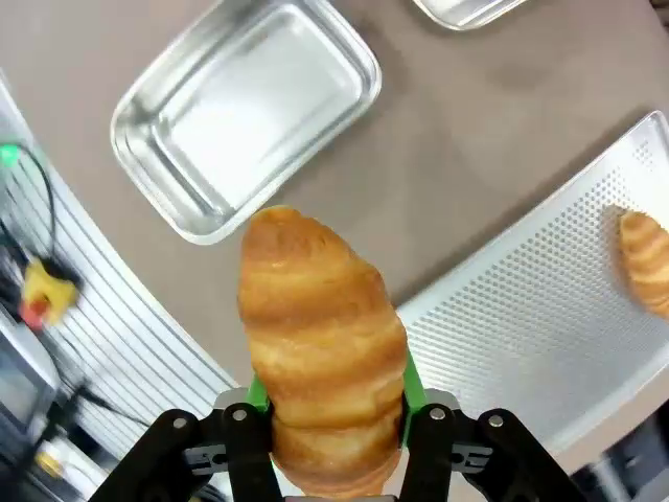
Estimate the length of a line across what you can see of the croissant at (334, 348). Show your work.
True size ≈ 4.6 cm
Endpoints: (254, 367), (405, 332)
Apparent size = sqrt((405 - 254)^2 + (367 - 332)^2) = 155 px
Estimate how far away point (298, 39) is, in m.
0.260
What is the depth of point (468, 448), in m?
0.090
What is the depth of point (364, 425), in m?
0.099
